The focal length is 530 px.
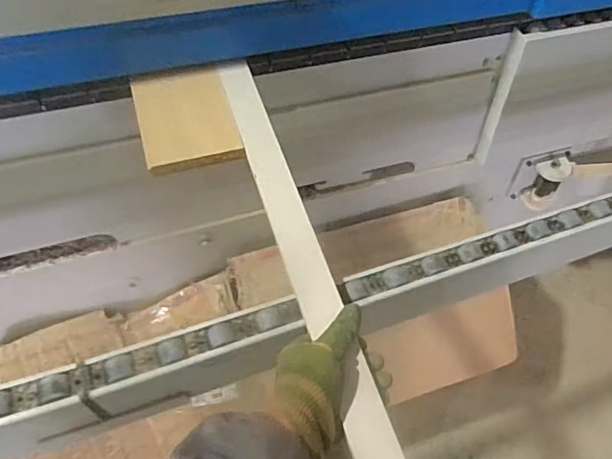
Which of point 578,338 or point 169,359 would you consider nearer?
point 169,359

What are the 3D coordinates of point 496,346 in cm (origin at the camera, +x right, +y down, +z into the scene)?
(42.7, 26.2, 111.4)

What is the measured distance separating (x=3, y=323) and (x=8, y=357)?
3.02 inches

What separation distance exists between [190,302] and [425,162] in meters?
0.60

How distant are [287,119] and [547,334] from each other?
1083mm

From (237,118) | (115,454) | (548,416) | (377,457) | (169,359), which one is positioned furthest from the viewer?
(548,416)

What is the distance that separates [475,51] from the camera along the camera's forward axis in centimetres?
95.8

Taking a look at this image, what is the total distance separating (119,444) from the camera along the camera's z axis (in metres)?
1.12

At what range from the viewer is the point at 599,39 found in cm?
109.2

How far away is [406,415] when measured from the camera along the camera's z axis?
145.6cm

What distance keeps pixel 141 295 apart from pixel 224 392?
0.887ft

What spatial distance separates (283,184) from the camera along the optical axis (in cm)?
65.5

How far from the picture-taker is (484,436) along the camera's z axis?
4.593ft

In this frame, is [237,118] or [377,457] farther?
[237,118]

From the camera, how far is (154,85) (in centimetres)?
77.6

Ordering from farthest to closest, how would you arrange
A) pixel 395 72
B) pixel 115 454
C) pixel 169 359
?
pixel 115 454
pixel 395 72
pixel 169 359

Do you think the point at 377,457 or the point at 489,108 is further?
the point at 489,108

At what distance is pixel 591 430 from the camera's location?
1427 mm

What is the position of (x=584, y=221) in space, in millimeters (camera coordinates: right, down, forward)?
(368, -11, 649)

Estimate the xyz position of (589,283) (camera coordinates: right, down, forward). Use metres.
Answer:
(0.913, 0.175, 1.575)

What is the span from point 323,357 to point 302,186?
2.112 feet

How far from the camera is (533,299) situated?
155.8cm

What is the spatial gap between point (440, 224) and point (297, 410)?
0.76 m
